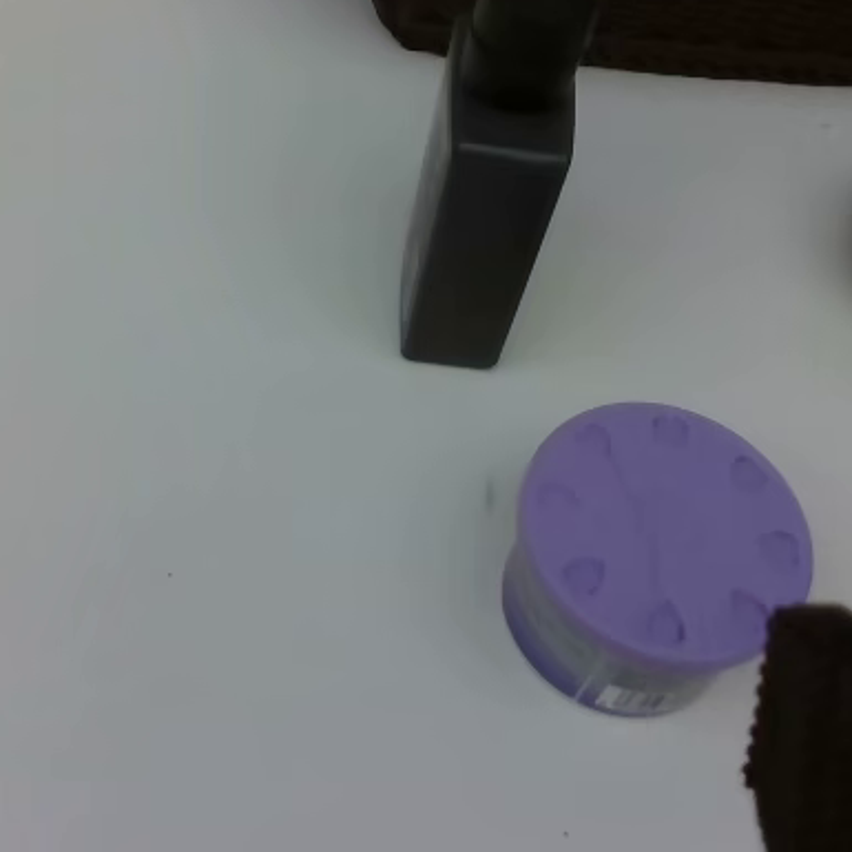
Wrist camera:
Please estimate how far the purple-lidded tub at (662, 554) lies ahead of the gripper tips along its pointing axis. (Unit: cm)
approximately 19.3 cm

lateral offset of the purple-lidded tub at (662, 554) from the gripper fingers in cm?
right by 9.0 cm

